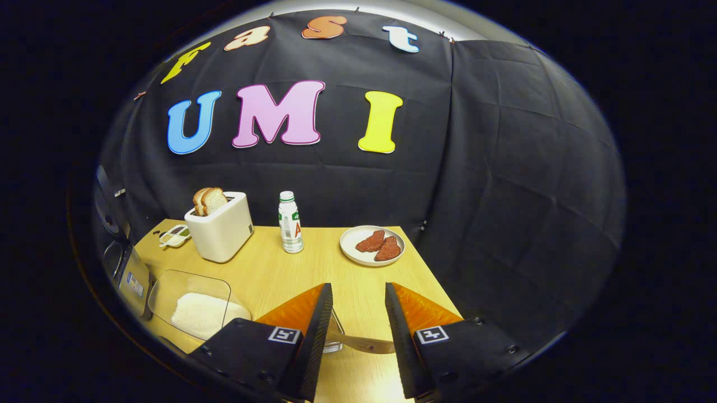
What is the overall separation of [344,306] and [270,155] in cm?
65.6

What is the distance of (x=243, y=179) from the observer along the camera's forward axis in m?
0.64

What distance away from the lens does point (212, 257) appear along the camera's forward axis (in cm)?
37.3

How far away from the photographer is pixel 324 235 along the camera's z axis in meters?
0.64

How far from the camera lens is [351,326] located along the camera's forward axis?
288 millimetres

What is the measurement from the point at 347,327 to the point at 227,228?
431 mm

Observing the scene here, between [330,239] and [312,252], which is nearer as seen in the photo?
[312,252]

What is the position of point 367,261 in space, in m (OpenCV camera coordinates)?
(0.020, 0.171, 0.470)

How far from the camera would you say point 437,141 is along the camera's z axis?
0.79m

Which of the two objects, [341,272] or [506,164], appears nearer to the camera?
[341,272]

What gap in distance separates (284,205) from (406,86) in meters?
0.78

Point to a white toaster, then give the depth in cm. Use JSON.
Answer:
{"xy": [219, 226], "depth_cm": 37.6}

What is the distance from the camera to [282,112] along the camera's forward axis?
57.8cm

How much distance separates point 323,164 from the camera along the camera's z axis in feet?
2.34

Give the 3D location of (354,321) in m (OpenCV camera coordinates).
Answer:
(-0.011, 0.269, 0.300)

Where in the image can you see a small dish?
[175,235]

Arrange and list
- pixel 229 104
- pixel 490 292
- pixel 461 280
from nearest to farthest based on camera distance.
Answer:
pixel 229 104 → pixel 490 292 → pixel 461 280

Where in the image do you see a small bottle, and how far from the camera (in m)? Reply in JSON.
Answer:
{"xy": [290, 222], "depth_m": 0.474}

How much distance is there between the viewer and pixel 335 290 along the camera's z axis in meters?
0.39

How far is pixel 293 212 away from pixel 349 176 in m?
0.36

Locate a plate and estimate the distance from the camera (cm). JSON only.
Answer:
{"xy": [352, 240], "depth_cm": 59.0}
